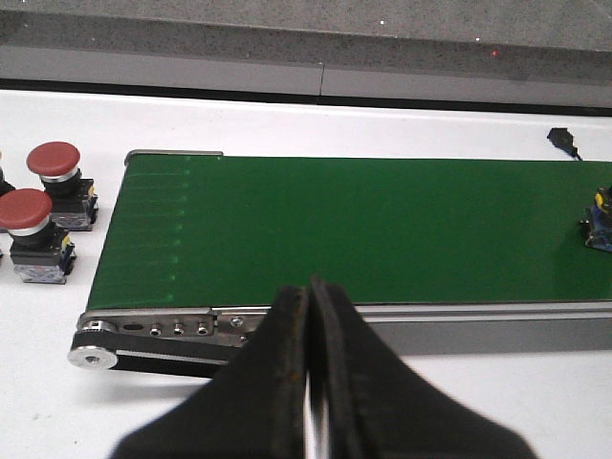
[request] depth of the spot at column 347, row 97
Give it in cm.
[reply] 58.7 cm
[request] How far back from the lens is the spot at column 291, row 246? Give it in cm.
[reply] 33.7 cm
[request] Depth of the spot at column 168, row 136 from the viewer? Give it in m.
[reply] 0.518 m
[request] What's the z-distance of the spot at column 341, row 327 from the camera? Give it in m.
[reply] 0.093 m
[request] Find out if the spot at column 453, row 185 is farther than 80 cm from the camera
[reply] no
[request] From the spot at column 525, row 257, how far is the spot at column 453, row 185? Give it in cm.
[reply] 8.3 cm
